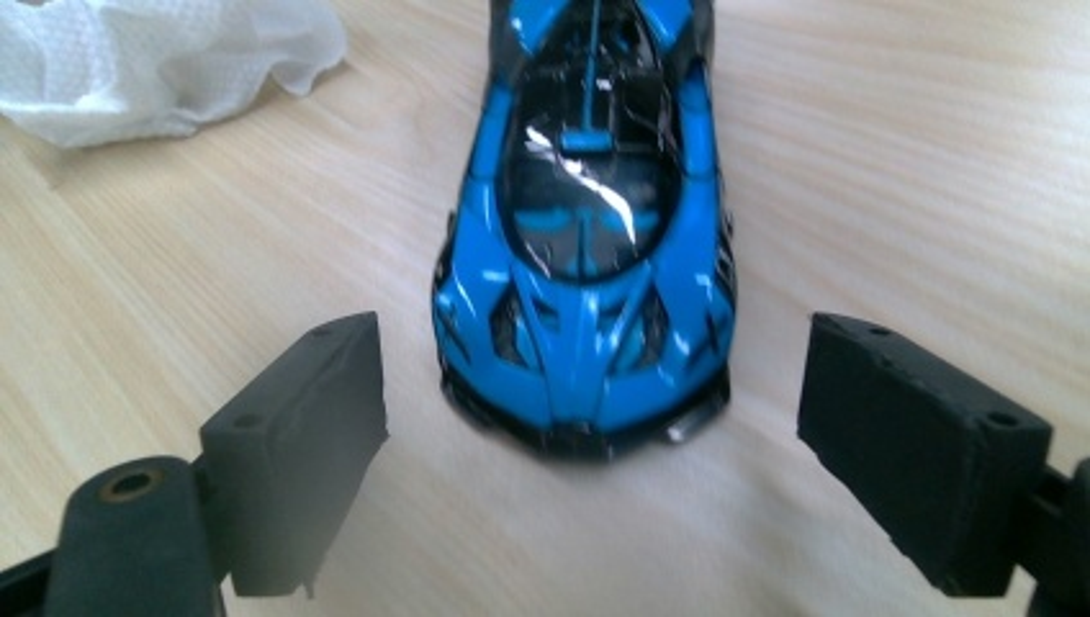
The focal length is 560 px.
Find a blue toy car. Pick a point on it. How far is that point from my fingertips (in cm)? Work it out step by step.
Where the fingertips would meet: pixel (587, 350), depth ≈ 11.2 cm
Blue toy car: pixel (584, 291), depth ≈ 12.2 cm
Forward = object depth - fingertip depth = 12.2 - 11.2 = 1.0 cm
Right of the fingertips ≈ 0.0 cm
Down from the fingertips ≈ -1.2 cm
Total distance = √(forward² + right² + down²) = √(1.0² + 0.0² + (-1.2)²) = 1.6 cm
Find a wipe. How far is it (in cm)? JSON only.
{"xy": [122, 70], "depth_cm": 18.1}
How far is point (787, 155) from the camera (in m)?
0.162
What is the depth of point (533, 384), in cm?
12.0
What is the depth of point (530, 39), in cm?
15.0
